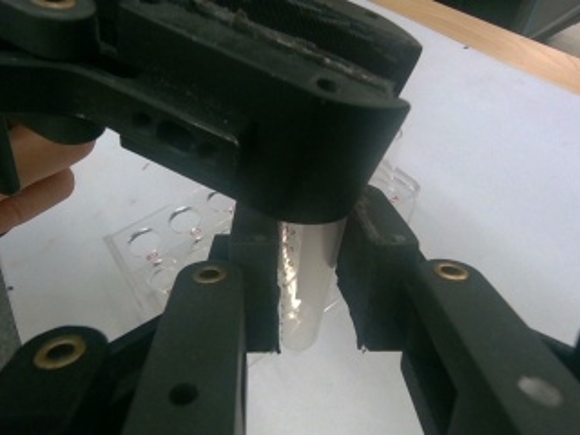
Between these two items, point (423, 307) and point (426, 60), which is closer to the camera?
point (423, 307)

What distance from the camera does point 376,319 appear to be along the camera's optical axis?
94 millimetres

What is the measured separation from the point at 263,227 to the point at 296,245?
0.038 feet

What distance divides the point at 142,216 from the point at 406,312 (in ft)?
0.843

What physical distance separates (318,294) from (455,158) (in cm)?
26.4

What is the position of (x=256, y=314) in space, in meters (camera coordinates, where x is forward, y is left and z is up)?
(0.090, 0.008, -0.022)

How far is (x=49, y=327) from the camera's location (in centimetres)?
24.9

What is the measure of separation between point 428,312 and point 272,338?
3.6cm

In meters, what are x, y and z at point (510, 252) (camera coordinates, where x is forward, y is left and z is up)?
(0.272, -0.150, -0.024)

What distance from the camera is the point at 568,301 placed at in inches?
9.77

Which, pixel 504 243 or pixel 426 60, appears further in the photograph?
pixel 426 60

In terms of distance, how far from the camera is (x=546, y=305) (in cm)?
24.7

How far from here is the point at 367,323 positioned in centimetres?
9.5

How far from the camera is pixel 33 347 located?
0.218ft

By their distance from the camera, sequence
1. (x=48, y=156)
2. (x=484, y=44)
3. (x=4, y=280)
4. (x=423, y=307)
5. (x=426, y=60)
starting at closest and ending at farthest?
1. (x=423, y=307)
2. (x=48, y=156)
3. (x=4, y=280)
4. (x=426, y=60)
5. (x=484, y=44)

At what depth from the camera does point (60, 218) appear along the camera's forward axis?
0.307 meters

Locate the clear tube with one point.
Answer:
(307, 290)

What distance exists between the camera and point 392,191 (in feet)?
0.717
